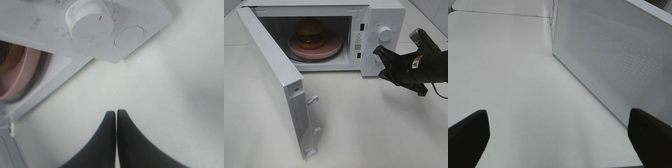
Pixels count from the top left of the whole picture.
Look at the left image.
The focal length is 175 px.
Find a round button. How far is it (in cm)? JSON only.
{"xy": [129, 36], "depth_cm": 18.6}
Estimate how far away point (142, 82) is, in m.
0.226
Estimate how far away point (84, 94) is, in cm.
28.6
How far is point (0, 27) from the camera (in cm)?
13.0
